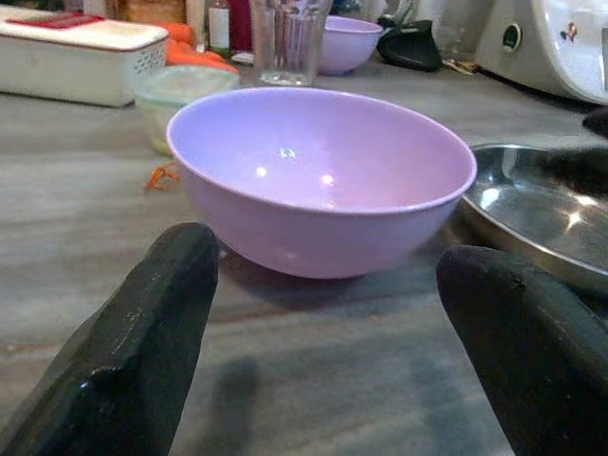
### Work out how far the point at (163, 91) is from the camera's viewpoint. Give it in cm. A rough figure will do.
Estimated at 27 centimeters.

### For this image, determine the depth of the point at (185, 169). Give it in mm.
147 millimeters, roughly.

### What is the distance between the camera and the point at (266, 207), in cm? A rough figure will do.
I'd say 13 centimeters.

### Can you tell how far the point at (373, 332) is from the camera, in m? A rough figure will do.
Approximately 0.17 meters.

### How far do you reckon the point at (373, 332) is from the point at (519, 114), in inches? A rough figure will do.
roughly 17 inches

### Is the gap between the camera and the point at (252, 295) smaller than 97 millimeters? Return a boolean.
False

